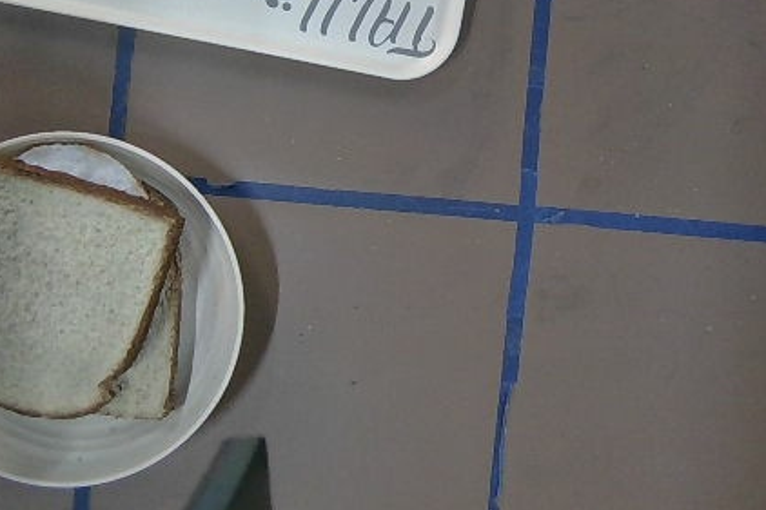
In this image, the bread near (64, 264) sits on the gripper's left.
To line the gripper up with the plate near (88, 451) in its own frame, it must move 6.1 inches down.
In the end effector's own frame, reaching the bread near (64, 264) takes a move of 8.8 inches to the left, 1.5 inches down and 11.4 inches forward.
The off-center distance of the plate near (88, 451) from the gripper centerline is 8.9 inches to the left.
